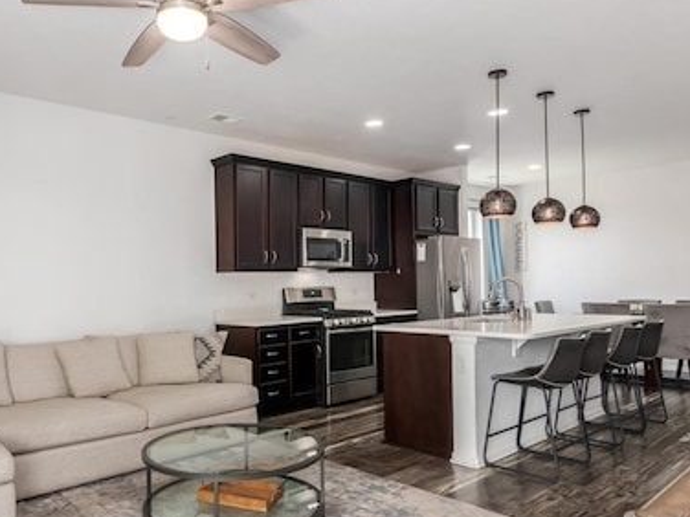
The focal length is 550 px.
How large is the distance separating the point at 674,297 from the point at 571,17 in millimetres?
6023

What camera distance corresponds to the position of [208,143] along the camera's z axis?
5438 mm

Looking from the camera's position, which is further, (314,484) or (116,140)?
(116,140)

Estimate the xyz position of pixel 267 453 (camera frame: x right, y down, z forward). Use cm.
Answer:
(-43, 107, 293)

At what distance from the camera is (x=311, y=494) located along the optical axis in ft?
10.3

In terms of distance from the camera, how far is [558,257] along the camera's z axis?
929 centimetres

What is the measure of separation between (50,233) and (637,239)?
770 cm

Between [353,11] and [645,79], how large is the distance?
2.65 meters

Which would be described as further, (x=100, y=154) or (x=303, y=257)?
(x=303, y=257)

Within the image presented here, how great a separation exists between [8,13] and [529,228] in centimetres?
834

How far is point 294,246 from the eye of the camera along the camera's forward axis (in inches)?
228

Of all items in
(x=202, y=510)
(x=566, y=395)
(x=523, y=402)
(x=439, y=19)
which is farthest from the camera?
(x=566, y=395)

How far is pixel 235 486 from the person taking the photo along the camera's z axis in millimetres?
2886

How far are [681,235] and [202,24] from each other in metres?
7.76

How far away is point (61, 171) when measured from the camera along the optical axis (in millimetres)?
4253

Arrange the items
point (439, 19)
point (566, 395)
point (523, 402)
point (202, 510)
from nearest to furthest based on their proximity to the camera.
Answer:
point (202, 510)
point (439, 19)
point (523, 402)
point (566, 395)

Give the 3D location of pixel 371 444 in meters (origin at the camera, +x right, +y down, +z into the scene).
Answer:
(0.19, 1.46, 4.34)

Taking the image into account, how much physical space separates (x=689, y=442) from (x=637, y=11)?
318cm

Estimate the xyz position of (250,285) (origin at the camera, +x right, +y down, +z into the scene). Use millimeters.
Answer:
(-1023, 286, 5790)

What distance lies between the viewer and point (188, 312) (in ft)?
16.9

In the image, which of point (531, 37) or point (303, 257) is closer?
point (531, 37)

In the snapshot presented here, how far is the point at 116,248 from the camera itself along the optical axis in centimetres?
460

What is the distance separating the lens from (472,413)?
3938 millimetres
